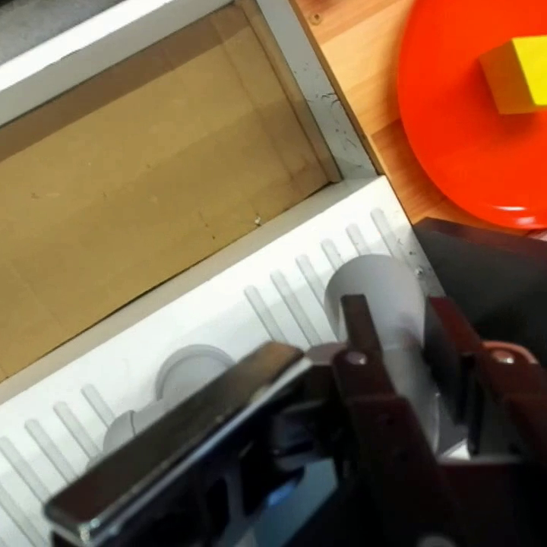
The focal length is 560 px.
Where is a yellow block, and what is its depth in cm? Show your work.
Location: (541, 75)
Endpoints: (516, 37), (540, 110)
Span in the image = √((540 - 516)² + (110 - 37)²) = 77 px
True span ≈ 3.9 cm
Distance = focal length · true span / span in the image = 560 · 3.9 / 77 = 28.4 cm
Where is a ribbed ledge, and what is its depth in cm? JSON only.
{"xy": [229, 303], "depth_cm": 34.1}
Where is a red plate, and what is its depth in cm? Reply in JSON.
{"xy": [455, 163], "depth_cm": 33.6}
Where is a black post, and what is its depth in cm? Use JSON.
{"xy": [537, 292], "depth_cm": 23.2}
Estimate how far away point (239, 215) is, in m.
0.429
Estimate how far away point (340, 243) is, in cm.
34.6
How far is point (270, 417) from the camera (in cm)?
11.1
